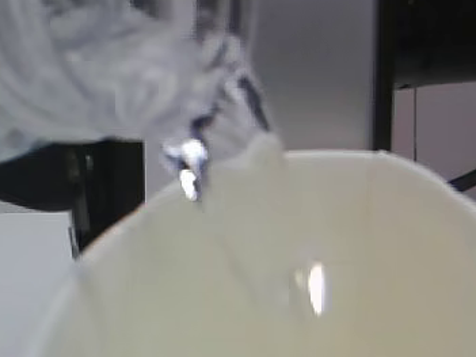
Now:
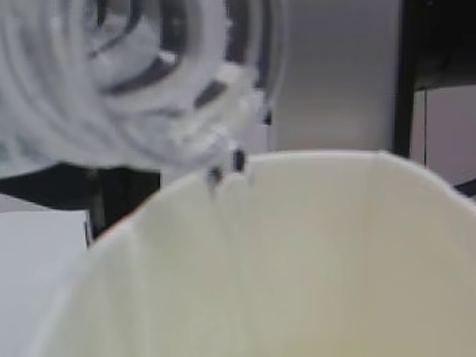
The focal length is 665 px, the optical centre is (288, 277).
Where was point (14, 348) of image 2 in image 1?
[4, 350]
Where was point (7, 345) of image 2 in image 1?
out of view
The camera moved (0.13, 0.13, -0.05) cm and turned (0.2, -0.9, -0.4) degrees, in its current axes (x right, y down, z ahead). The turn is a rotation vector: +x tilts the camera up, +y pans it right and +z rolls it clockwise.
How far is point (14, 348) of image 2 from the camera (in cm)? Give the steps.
Match in image 1: (4, 350)
Lens distortion: small
Corrected for the turn = (4, 350) rotated by (-0.2, 0.9, 0.4) degrees = (16, 350)
Parallax in x = 16 - 14 = 2 px, too small to triangulate
Estimated depth ≈ 46.5 cm
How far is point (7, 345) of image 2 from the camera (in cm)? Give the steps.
Match in image 1: out of view, so can't triangulate
Estimated depth ≈ 46.9 cm
